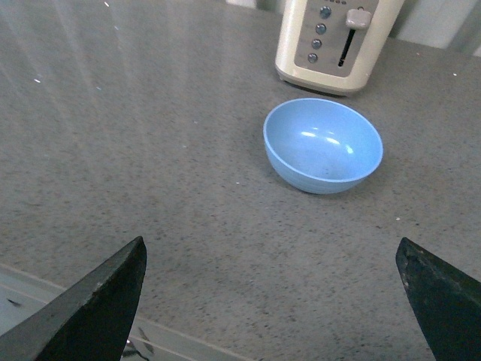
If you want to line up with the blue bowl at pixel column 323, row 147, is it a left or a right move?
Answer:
right
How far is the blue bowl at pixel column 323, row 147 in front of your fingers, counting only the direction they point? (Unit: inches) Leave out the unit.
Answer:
11.1
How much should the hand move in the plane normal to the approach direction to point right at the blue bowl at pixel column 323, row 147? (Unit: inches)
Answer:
right by 3.9, then down by 3.2
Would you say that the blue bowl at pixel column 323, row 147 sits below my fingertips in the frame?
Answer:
no
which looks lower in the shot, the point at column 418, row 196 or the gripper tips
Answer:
the gripper tips
